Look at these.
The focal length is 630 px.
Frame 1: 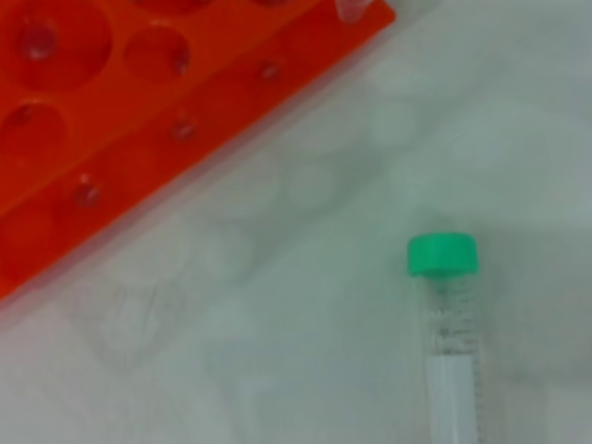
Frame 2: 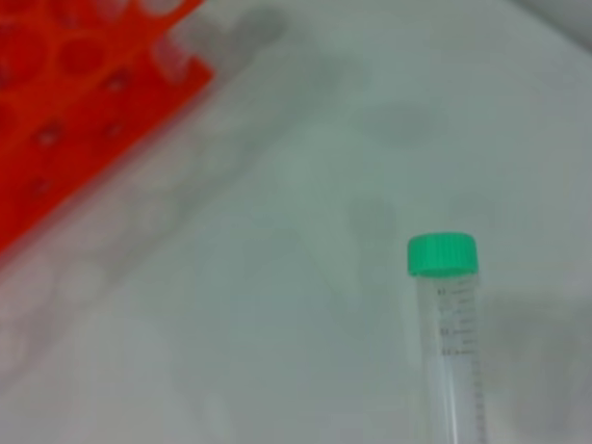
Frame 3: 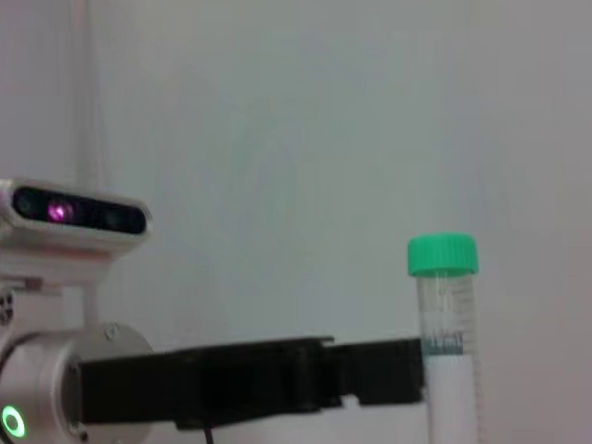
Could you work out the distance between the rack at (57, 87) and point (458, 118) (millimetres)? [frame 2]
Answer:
158 millimetres.
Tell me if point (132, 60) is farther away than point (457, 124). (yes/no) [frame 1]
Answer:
No.
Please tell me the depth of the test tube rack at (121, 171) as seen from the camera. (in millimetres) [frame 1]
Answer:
183 millimetres.
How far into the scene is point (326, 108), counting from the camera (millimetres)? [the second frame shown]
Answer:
264 millimetres.
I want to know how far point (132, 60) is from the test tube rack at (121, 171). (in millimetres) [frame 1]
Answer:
41 millimetres.
